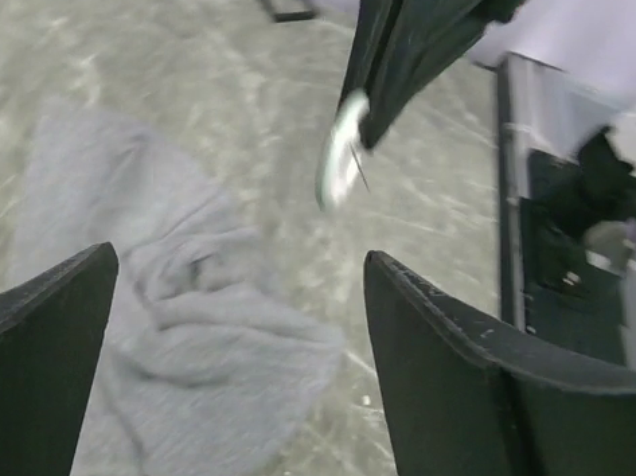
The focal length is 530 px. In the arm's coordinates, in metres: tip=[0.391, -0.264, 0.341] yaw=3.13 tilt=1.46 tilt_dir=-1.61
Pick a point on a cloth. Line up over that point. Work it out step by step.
Cloth: pixel (214, 370)
Going straight down, the gripper lands at: (170, 424)
Gap right in the picture ~ 0.028 m
Gap up in the picture ~ 0.038 m
Picture right, in the arm's axes = (cos(yaw), sin(yaw)) = (cos(3.13), sin(3.13)) = (-1.000, 0.012)
Picture up, in the arm's axes = (-sin(yaw), cos(yaw)) = (-0.012, -1.000)
Move = gap right * picture right + gap up * picture up = 0.028 * (-1.000, 0.012) + 0.038 * (-0.012, -1.000) = (-0.028, -0.038) m
Goal = tip + move = (0.391, -0.264) + (-0.028, -0.038) = (0.363, -0.302) m
Length of the move = sqrt((-0.028)**2 + (-0.038)**2) = 0.047 m
Lined up before the move (within 0.02 m)? 0.047 >= 0.02, so no
